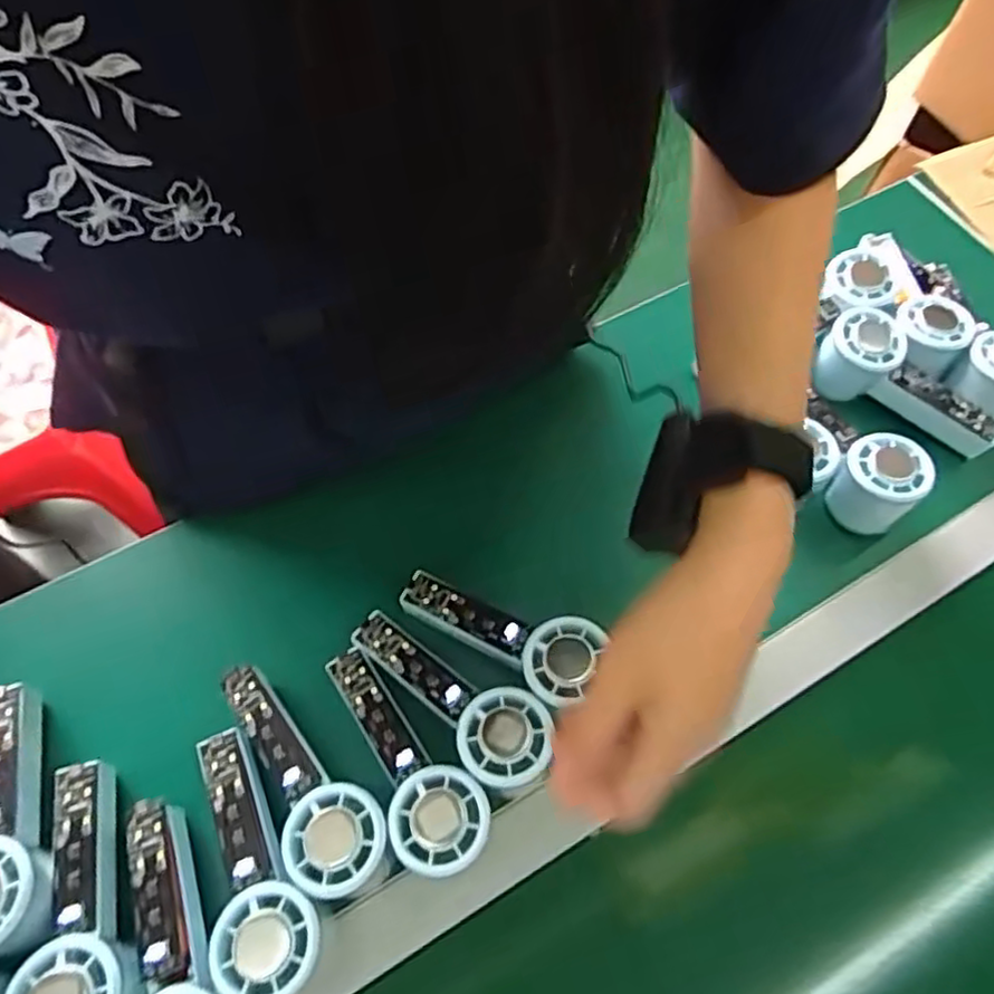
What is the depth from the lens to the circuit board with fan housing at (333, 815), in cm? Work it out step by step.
Edge pixels: (249, 665), (333, 904)
Physical size across the view: about 14.9 cm
Size in pixels = sqrt((333 - 249)^2 + (904 - 665)^2) = 253 px
Focal length: about 720 px
Depth = focal length * physical size / size in pixels = 720 * 14.9 / 253 = 42.4 cm
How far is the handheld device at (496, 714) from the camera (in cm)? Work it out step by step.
Edge pixels: (374, 611), (541, 778)
Physical size across the view: about 14.8 cm
Size in pixels = sqrt((541 - 374)^2 + (778 - 611)^2) = 236 px
Depth = focal length * physical size / size in pixels = 720 * 14.8 / 236 = 45.2 cm
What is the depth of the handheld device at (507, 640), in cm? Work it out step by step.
Edge pixels: (414, 572), (586, 685)
Physical size across the view: about 13.5 cm
Size in pixels = sqrt((586 - 414)^2 + (685 - 572)^2) = 206 px
Depth = focal length * physical size / size in pixels = 720 * 13.5 / 206 = 47.2 cm
